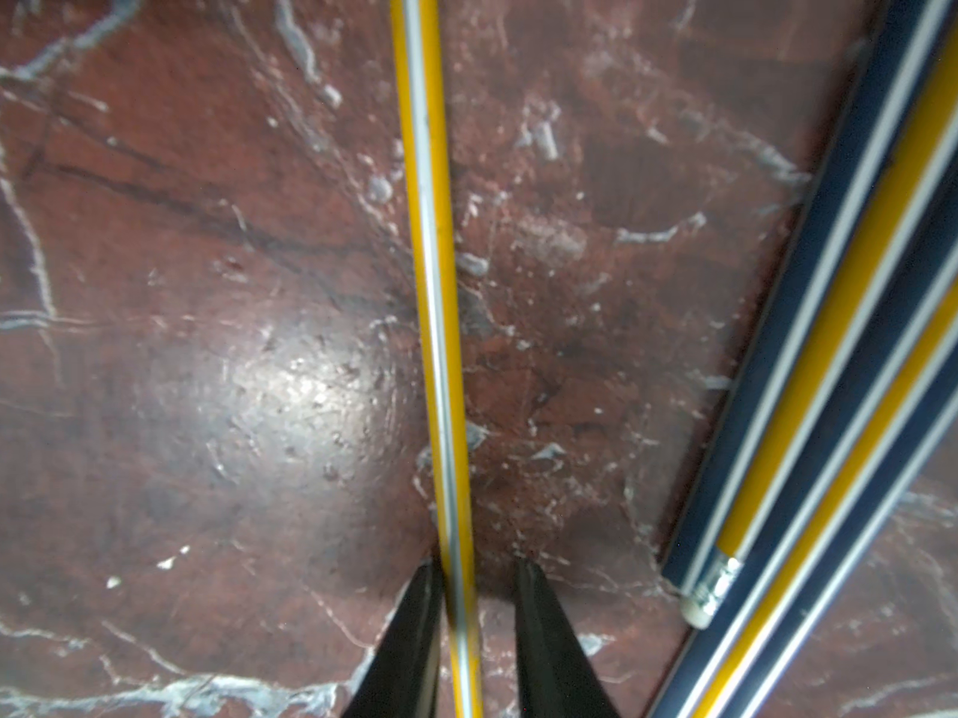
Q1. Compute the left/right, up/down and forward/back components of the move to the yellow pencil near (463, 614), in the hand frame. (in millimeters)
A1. 3 millimeters left, 5 millimeters down, 3 millimeters back

